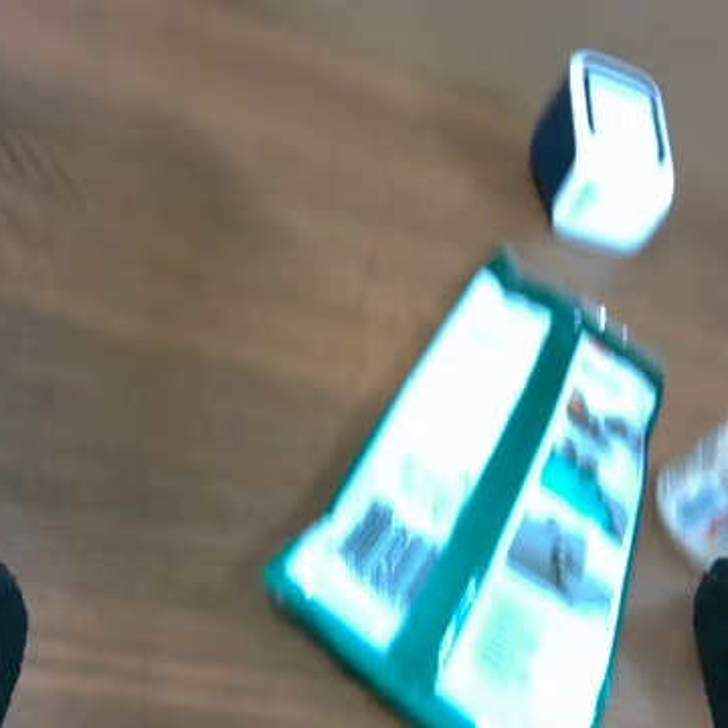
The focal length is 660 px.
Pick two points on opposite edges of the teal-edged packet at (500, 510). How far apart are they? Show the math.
Physical size ~ 13.2 cm
Opposite edges: (379, 424), (623, 597)
Size in pixels = sqrt((623 - 379)**2 + (597 - 424)**2) = 299 px
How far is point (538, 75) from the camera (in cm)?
59.5
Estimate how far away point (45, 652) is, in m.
0.209
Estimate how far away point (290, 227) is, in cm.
39.3
